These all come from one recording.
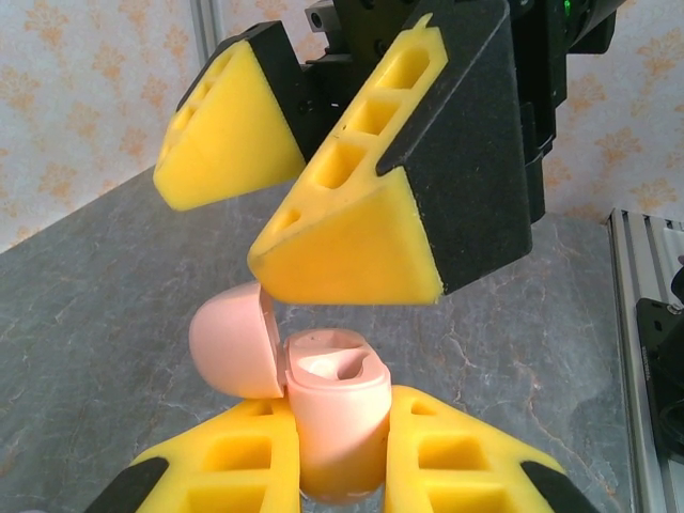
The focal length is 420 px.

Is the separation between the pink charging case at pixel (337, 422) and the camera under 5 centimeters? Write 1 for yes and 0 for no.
0
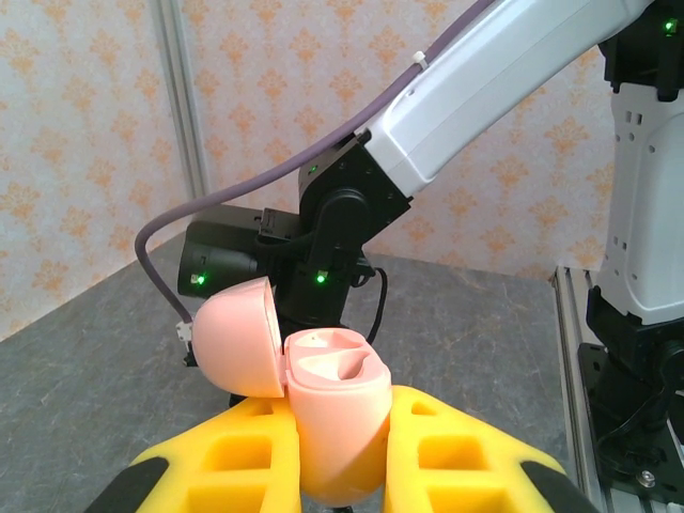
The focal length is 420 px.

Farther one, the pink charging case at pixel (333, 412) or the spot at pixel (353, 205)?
The spot at pixel (353, 205).
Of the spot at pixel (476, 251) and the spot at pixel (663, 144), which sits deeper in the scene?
The spot at pixel (476, 251).
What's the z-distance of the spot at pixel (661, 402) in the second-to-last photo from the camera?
Approx. 38.1 centimeters.
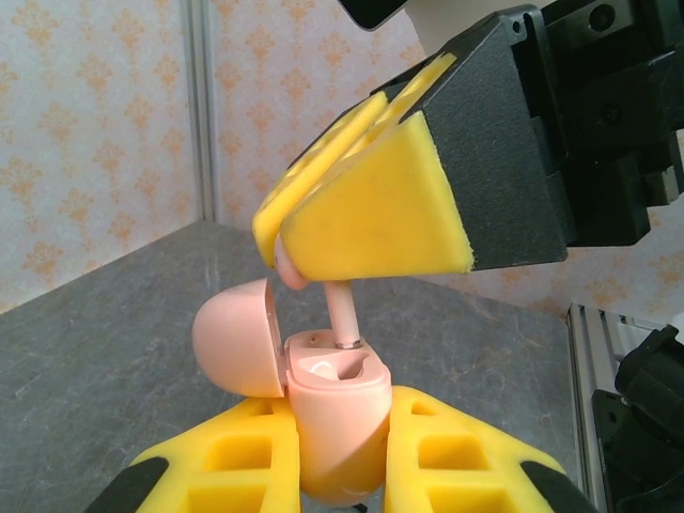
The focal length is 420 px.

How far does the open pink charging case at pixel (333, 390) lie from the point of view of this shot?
Approx. 7.3 centimeters.
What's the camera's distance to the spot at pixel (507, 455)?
Approx. 6.2 centimeters.
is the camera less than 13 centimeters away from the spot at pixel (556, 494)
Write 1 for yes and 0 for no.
1
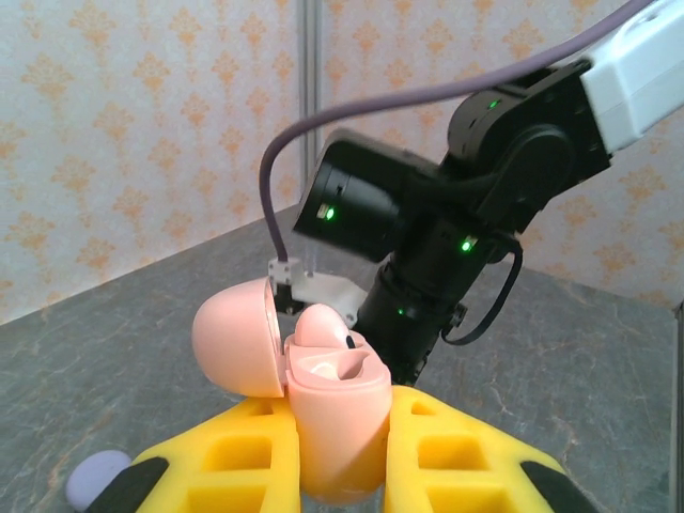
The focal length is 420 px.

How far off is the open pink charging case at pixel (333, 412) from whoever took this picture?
Approx. 7.3 centimeters.
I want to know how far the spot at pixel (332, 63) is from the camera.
Approx. 85.0 centimeters.
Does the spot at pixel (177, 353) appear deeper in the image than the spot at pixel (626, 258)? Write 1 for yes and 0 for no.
0
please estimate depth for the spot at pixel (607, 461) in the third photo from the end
Approx. 38.6 centimeters.
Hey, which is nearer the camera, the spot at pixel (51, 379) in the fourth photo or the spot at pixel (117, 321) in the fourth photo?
The spot at pixel (51, 379) in the fourth photo.
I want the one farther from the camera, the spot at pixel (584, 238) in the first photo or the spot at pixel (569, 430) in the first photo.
The spot at pixel (584, 238) in the first photo.
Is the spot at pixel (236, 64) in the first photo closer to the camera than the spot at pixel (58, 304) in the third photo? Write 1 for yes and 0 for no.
1
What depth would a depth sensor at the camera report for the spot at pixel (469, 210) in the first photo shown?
Approx. 8.5 centimeters.
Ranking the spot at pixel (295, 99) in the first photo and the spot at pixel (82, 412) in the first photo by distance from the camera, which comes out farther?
The spot at pixel (82, 412) in the first photo.
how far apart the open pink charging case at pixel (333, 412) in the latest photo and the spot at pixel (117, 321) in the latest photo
Approx. 55.8 centimeters.
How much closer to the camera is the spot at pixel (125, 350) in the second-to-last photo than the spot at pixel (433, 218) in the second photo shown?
25.0 centimeters.
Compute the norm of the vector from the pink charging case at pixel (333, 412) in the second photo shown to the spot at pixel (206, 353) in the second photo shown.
Approx. 2.6 centimeters.
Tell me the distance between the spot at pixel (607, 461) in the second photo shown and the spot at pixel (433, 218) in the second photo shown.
Approx. 46.1 centimeters.
